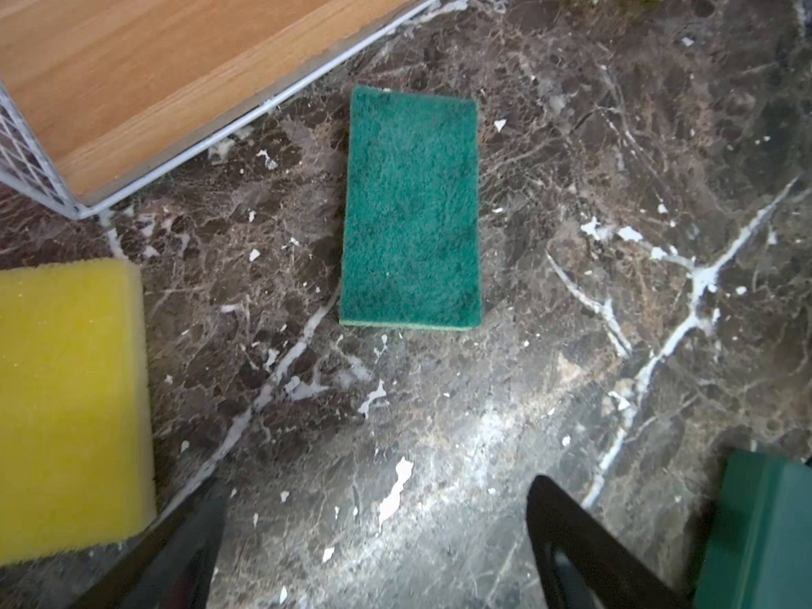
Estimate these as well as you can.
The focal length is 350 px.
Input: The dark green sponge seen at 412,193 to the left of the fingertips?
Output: no
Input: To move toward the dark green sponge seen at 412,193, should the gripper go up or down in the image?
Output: up
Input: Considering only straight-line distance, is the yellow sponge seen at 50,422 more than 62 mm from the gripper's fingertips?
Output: yes
